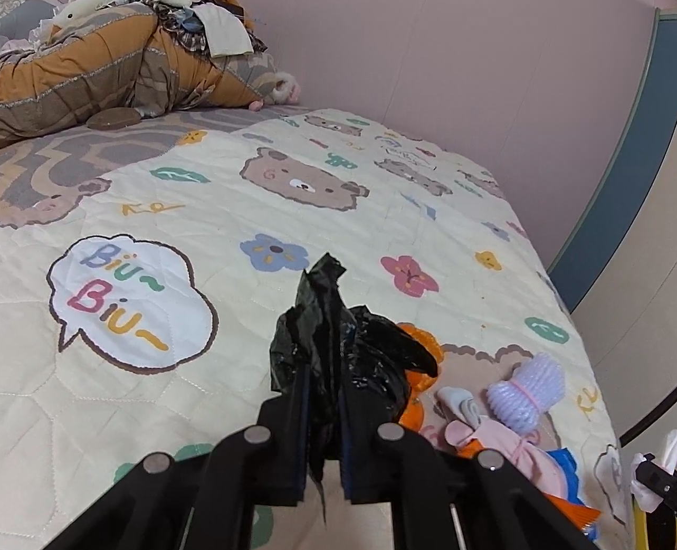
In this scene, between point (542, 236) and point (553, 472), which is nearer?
point (553, 472)

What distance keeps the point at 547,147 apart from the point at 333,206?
1.455 m

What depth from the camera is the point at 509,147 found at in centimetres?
137.8

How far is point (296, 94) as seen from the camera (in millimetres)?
1373

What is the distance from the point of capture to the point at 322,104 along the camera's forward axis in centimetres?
148.2

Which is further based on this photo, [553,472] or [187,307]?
[187,307]

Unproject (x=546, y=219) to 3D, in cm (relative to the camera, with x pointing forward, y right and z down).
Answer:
(150.7, 115.5, -31.9)

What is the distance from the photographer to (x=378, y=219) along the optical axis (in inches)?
20.45

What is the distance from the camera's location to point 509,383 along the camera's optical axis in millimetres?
255

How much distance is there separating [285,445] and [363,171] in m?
0.690

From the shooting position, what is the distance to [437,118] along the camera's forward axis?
55.30 inches

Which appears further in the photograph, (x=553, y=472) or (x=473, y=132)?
(x=473, y=132)

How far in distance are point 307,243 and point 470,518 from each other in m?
0.365

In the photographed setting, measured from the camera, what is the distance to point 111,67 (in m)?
0.594

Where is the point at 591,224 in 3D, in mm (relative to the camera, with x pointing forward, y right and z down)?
(1332, 1359, -291)

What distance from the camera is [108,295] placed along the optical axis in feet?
0.739

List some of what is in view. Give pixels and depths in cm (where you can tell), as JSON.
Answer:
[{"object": "quilted bed", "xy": [161, 228], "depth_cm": 32.7}, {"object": "crumpled black plastic bag", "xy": [345, 349]}]

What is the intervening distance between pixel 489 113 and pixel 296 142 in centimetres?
110.8
